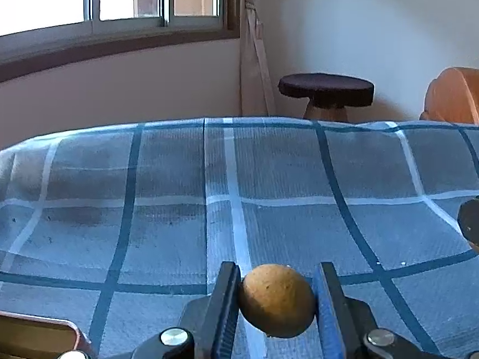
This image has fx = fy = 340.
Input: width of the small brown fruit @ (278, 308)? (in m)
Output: 0.026 m
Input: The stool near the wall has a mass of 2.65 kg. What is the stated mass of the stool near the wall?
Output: 2.65 kg
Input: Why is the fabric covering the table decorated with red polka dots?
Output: The fabric is not decorated with red polka dots; it is blue with a checked pattern.
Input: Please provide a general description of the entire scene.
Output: A two-fingered gripper holds a rounded brown object above a surface covered with a blue checked cloth. Part of a container-like object with a golden-brown edge is visible at the lower left. In the background are a window, a curtain, a stool with a dark seat and part of an orange-brown piece of furniture.
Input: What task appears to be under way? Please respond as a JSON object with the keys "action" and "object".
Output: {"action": "grasping", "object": "rounded brown item"}
